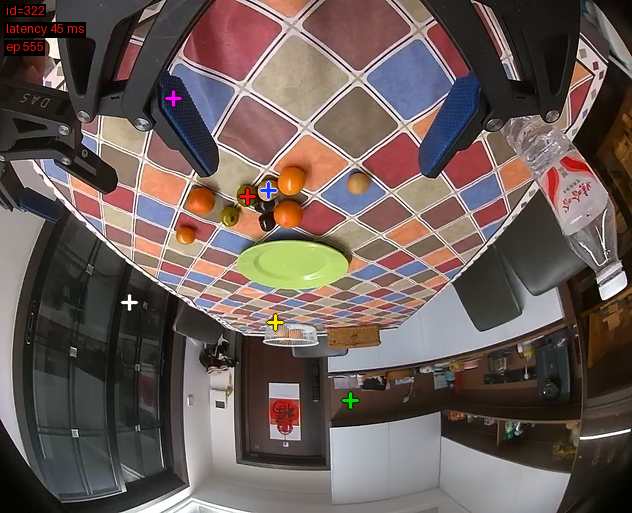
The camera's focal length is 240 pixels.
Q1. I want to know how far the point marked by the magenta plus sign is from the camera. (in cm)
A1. approx. 5.8 centimeters

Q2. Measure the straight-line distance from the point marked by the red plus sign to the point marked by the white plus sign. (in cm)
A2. approx. 172.4 centimeters

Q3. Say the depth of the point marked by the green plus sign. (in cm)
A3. approx. 199.9 centimeters

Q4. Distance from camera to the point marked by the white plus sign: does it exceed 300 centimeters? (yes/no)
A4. no

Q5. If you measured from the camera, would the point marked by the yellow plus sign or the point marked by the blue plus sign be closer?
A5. the point marked by the blue plus sign

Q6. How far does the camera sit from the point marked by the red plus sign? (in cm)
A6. approx. 29.3 centimeters

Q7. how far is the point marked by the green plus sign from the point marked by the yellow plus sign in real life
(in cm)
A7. approx. 161.0 centimeters

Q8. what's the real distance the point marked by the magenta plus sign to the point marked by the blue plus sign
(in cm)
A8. approx. 22.8 centimeters

